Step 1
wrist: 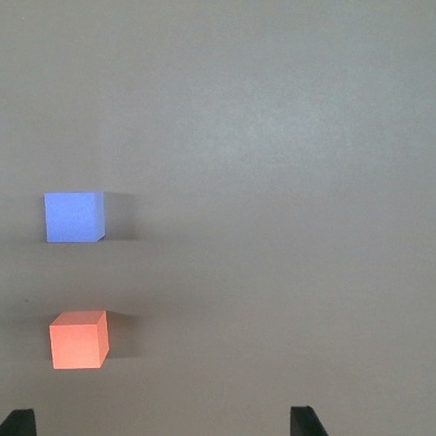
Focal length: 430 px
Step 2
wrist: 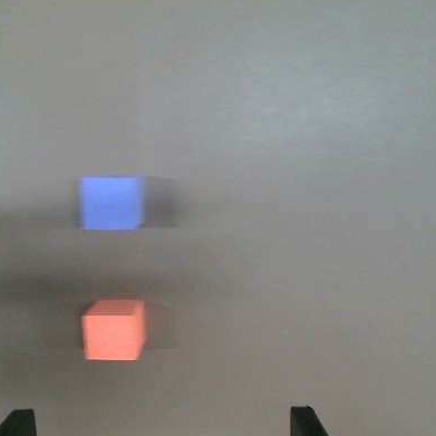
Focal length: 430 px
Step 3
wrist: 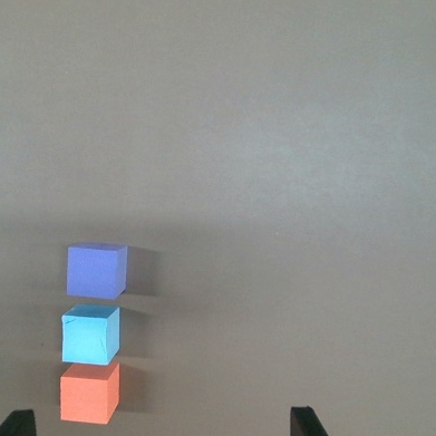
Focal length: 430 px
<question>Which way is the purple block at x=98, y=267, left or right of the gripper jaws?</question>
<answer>left</answer>
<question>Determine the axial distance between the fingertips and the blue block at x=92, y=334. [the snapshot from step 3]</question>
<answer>about 0.362m</answer>
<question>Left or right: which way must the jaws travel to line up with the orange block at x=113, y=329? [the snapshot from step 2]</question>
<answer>left</answer>
